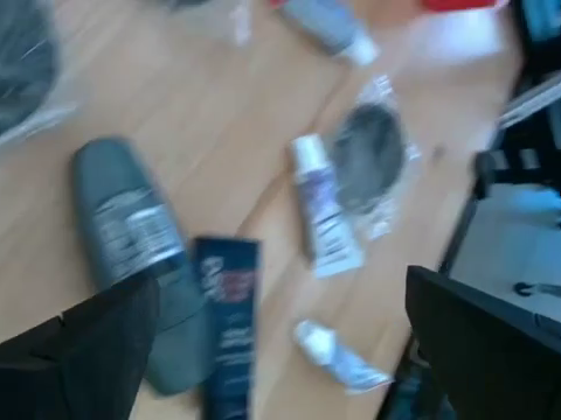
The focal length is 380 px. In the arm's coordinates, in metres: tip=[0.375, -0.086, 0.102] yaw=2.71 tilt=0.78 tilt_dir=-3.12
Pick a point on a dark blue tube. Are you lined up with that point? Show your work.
Dark blue tube: at (227, 327)
Spot straight below the gripper: (162, 254)
Error right in the image ≈ 0.047 m
Error up in the image ≈ -0.045 m
Image right, in the arm's axes = (cos(yaw), sin(yaw)) = (cos(2.71), sin(2.71)) = (-0.908, 0.418)
Image up, in the arm's axes = (-sin(yaw), cos(yaw)) = (-0.418, -0.908)
Move = error right × image right + error up × image up = 0.047 × (-0.908, 0.418) + (-0.045) × (-0.418, -0.908) = (-0.024, 0.061) m
Target = tip + move = (0.375, -0.086) + (-0.024, 0.061) = (0.351, -0.025) m
Length of the move = √((-0.024)² + 0.061²) = 0.066 m
Lined up (within 0.02 m)? 0.066 ≥ 0.02, so no
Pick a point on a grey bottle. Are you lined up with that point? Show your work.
Grey bottle: at (127, 263)
Spot straight below the gripper: (162, 254)
Error right in the image ≈ -0.014 m
Error up in the image ≈ -0.002 m
Image right, in the arm's axes = (cos(yaw), sin(yaw)) = (cos(2.71), sin(2.71)) = (-0.908, 0.418)
Image up, in the arm's axes = (-sin(yaw), cos(yaw)) = (-0.418, -0.908)
Move = error right × image right + error up × image up = -0.014 × (-0.908, 0.418) + (-0.002) × (-0.418, -0.908) = (0.014, -0.004) m
Target = tip + move = (0.375, -0.086) + (0.014, -0.004) = (0.389, -0.090) m
Length of the move = √(0.014² + (-0.004)²) = 0.015 m
Lined up (within 0.02 m)? 0.015 < 0.02, so yes
